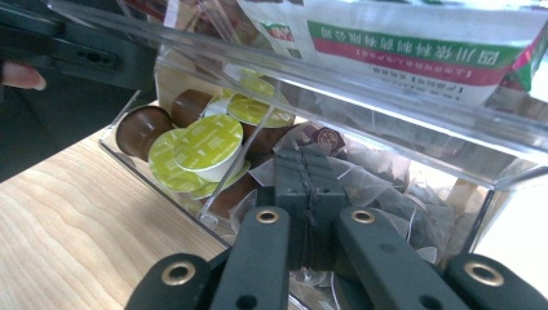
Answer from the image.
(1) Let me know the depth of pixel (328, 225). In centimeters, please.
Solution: 8.2 centimeters.
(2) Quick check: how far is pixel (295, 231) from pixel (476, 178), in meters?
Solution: 0.087 meters.
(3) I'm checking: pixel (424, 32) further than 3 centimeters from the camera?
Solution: Yes.
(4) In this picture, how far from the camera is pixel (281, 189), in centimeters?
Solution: 8.4 centimeters.
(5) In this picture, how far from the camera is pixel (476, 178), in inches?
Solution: 4.6 inches.
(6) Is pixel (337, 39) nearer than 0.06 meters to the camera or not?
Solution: No.
